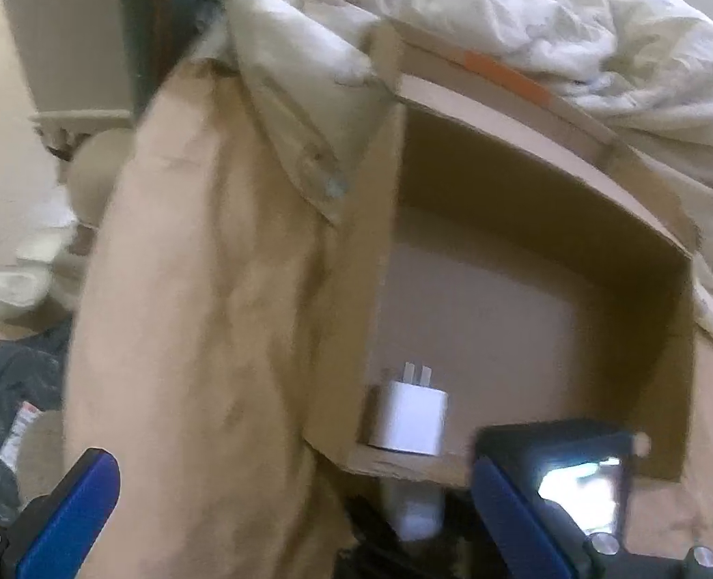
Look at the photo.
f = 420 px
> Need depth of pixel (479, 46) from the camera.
0.35 meters
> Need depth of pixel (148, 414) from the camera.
0.22 meters
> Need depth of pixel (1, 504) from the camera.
0.36 meters
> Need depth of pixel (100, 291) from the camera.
0.26 meters
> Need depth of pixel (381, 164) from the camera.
0.22 meters
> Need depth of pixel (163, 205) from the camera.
0.30 meters
